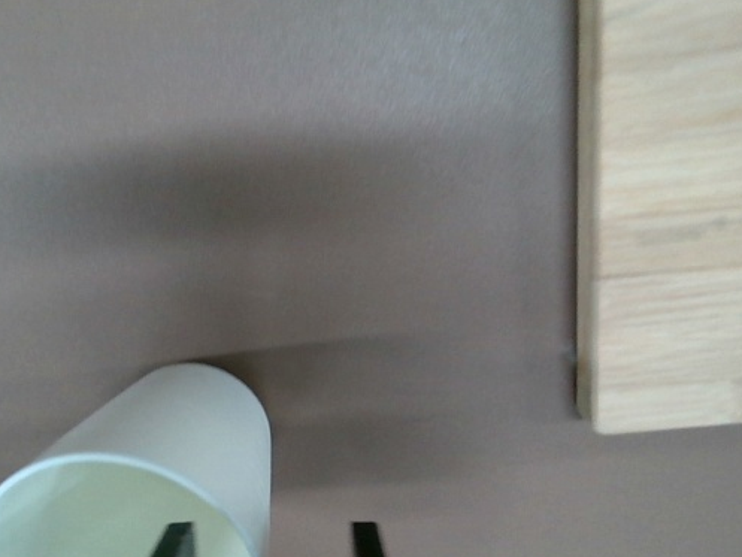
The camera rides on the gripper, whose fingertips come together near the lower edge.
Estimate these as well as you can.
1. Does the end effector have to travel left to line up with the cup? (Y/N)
Y.
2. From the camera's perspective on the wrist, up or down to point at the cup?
up
